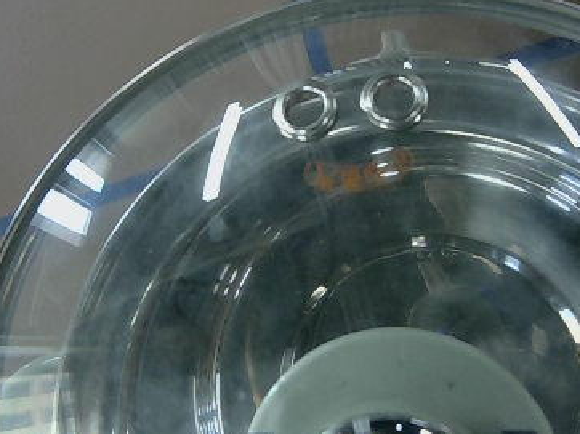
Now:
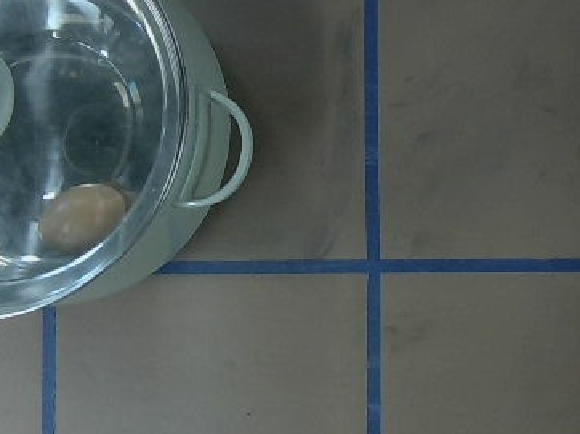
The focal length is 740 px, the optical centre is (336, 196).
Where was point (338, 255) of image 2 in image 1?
out of view
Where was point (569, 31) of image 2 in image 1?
out of view
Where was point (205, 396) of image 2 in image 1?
out of view
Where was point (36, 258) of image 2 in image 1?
out of view
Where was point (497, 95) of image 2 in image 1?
out of view
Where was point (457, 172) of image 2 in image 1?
out of view
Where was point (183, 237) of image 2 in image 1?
out of view
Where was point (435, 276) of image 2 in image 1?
out of view
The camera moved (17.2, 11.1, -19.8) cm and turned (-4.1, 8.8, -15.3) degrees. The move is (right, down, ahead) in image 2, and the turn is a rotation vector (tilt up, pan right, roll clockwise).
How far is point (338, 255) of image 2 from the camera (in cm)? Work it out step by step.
Same point in image 1: out of view, so can't triangulate
Depth ≈ 54.7 cm
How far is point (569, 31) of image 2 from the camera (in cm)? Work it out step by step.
Same point in image 1: out of view, so can't triangulate
Depth ≈ 54.2 cm
